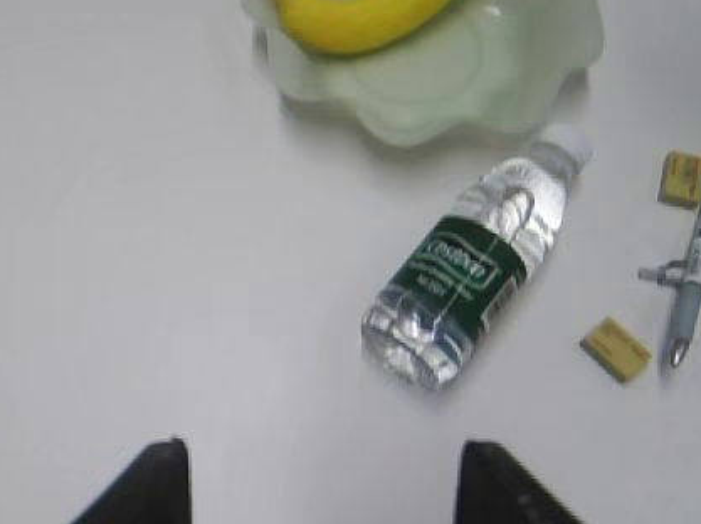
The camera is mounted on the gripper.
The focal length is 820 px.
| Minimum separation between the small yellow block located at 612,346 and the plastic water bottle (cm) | 5 |
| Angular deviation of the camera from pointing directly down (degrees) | 24 |
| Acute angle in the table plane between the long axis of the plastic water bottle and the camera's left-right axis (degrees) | 52 |
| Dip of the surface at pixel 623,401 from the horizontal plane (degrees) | 0 |
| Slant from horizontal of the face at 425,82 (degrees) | 1 |
